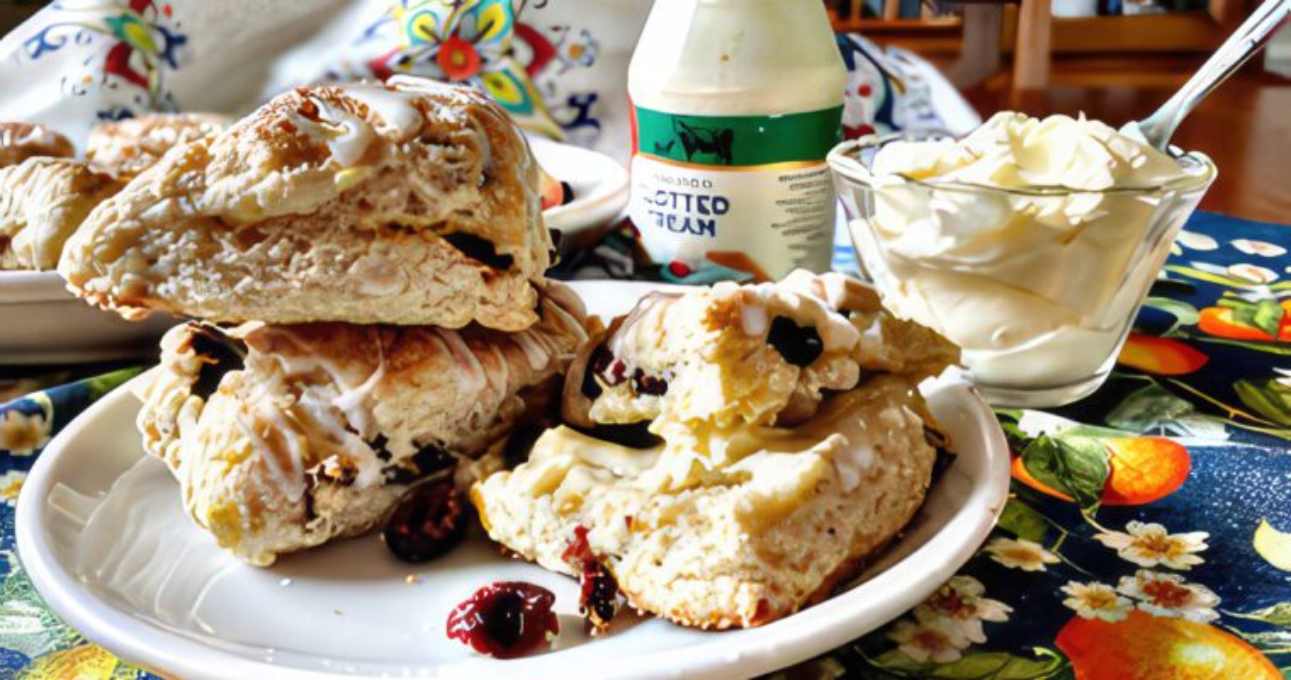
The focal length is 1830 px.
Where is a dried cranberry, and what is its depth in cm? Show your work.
Position in the image: (505, 619)
Opposite edges: (447, 628), (554, 614)
Size in the image = sqrt((554 - 447)^2 + (628 - 614)^2) = 108 px
Physical size ≈ 2.1 cm
Depth = focal length * physical size / size in the image = 1830 * 2.1 / 108 = 35.6 cm
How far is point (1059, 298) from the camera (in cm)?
47.9
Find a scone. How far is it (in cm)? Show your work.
Position in the image: (332, 216)
Opposite edges: (70, 243), (535, 196)
Size in the image = sqrt((535 - 70)^2 + (243 - 196)^2) = 467 px
Physical size ≈ 10.0 cm
Depth = focal length * physical size / size in the image = 1830 * 10.0 / 467 = 39.2 cm
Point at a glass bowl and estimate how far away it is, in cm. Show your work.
Position in the image: (1016, 267)
Opposite edges: (850, 230), (1145, 291)
Size in the image = sqrt((1145 - 850)^2 + (291 - 230)^2) = 301 px
Physical size ≈ 8.0 cm
Depth = focal length * physical size / size in the image = 1830 * 8.0 / 301 = 48.6 cm
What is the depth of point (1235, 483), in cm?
43.6
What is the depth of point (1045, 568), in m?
0.399
